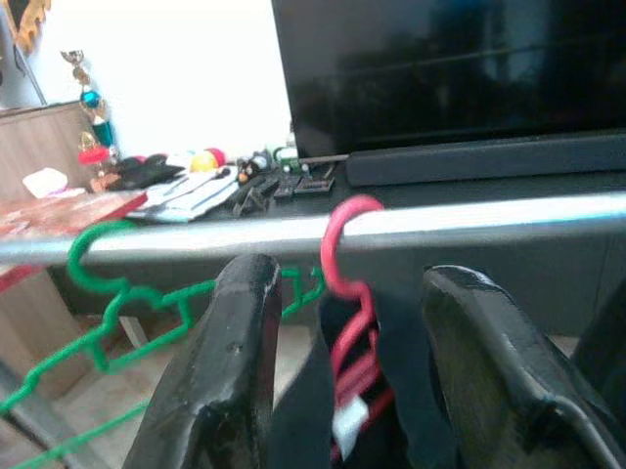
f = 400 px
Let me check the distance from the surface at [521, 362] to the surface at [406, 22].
Approximately 994 millimetres
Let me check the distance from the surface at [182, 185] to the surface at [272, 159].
Approximately 303 millimetres
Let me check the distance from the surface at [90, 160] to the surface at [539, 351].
Approximately 1441 millimetres
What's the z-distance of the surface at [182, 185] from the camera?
Approximately 1126 millimetres
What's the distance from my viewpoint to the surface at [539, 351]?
Approximately 62 millimetres
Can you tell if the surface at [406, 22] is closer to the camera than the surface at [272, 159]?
Yes
